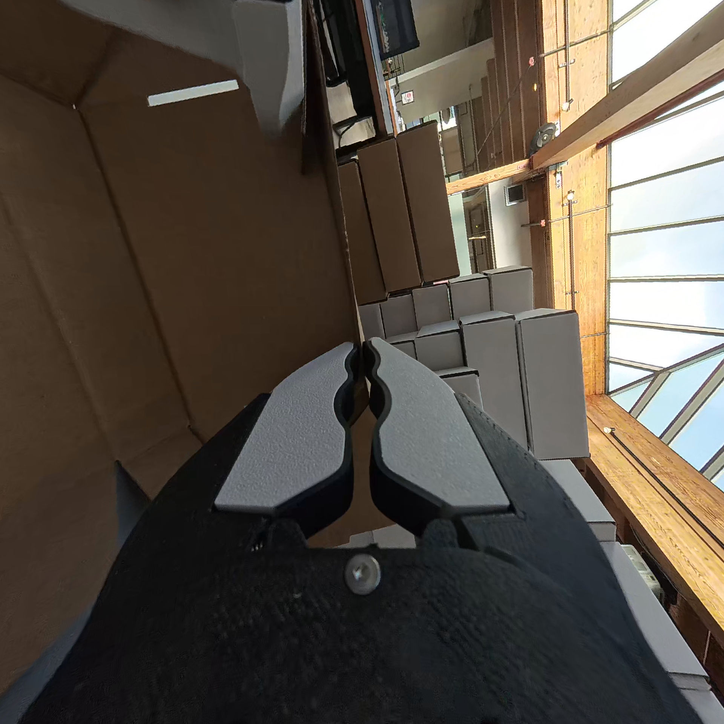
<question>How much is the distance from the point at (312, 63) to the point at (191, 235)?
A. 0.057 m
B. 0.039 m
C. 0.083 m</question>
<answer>C</answer>
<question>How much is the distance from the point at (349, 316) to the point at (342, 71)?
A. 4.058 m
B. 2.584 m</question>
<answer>B</answer>
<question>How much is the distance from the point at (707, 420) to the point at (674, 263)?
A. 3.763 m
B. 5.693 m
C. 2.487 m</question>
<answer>C</answer>
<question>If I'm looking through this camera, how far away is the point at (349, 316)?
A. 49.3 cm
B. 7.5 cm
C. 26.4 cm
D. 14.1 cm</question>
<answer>D</answer>
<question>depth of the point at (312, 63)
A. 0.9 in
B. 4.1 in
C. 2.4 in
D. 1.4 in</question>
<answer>B</answer>
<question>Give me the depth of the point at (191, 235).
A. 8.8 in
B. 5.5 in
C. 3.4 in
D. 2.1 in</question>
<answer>B</answer>
